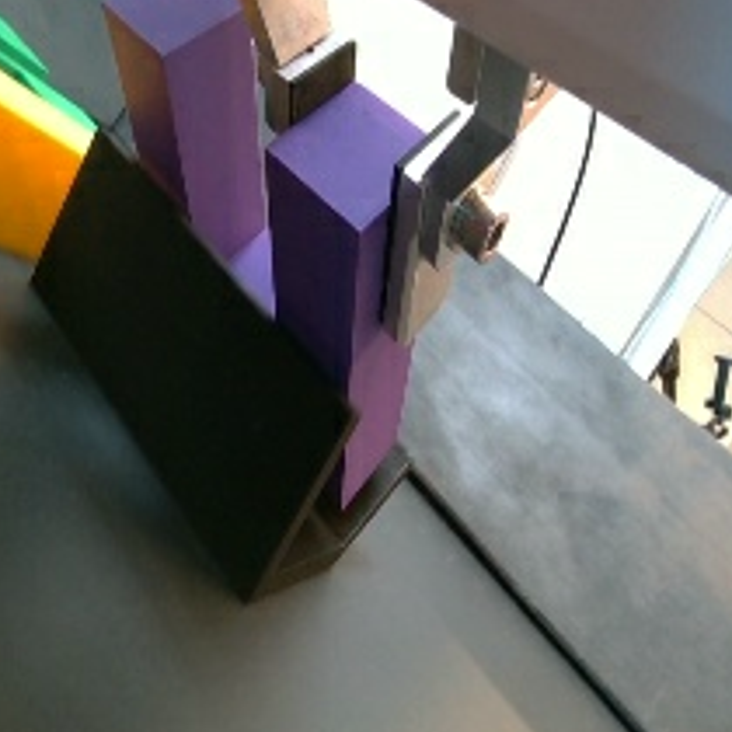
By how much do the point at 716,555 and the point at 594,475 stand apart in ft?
0.28

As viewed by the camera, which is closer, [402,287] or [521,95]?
[521,95]

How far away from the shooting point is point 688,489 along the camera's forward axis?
1.313 ft

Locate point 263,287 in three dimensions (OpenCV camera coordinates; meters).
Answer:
(-0.035, -0.020, 0.185)

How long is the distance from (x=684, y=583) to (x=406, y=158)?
0.35m

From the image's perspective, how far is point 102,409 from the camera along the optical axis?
15.9 cm

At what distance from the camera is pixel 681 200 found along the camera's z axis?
0.51m

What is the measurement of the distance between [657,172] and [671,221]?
42mm

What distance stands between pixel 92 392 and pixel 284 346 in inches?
2.59

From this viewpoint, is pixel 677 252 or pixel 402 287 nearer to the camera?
pixel 402 287

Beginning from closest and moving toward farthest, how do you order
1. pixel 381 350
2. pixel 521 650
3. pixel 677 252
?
1. pixel 381 350
2. pixel 521 650
3. pixel 677 252

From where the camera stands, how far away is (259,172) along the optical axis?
7.19 inches

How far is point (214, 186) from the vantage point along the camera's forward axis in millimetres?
169

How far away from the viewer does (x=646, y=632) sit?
1.117 ft

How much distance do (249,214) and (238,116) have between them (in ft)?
0.10

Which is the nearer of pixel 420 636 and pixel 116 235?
pixel 116 235

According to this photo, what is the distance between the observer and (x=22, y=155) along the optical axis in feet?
0.58

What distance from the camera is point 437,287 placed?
5.18 inches

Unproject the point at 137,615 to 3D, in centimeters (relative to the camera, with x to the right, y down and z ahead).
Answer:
(-4.9, 4.0, 11.2)

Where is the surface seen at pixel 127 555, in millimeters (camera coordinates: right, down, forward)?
(-56, 33, 123)

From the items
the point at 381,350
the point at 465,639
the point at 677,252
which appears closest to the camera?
the point at 381,350

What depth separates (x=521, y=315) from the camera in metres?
0.46

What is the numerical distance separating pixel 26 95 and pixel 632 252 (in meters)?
0.50
